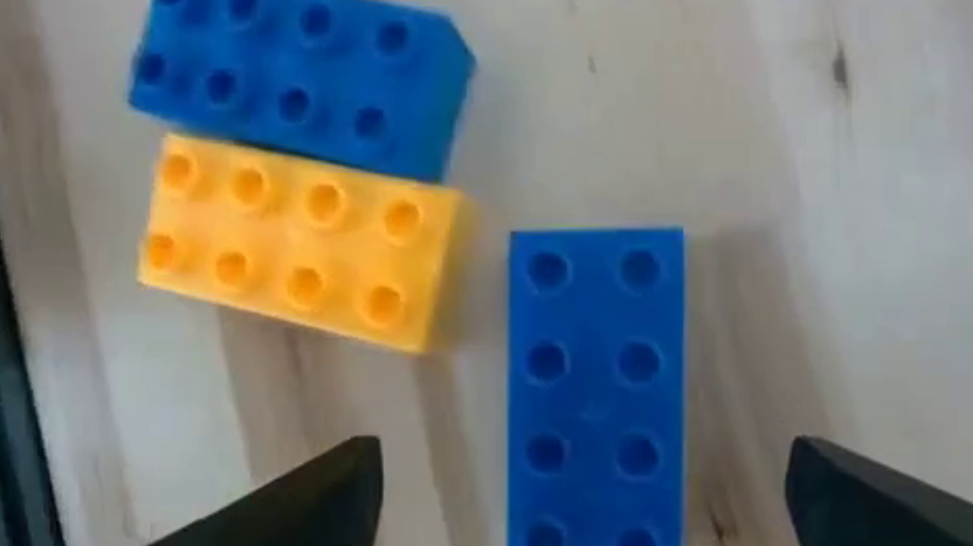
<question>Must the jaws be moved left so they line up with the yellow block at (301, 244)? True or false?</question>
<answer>True</answer>
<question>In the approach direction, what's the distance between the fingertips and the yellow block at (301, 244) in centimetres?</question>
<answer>2.8 cm</answer>
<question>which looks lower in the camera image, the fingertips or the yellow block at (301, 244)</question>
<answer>The fingertips</answer>
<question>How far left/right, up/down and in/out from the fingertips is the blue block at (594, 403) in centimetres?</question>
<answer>0.1 cm to the right, 0.8 cm up, 0.8 cm forward</answer>
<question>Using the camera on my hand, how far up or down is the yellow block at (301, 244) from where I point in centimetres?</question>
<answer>3.0 cm up</answer>
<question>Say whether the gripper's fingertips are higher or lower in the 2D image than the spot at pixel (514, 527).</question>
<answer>Higher</answer>
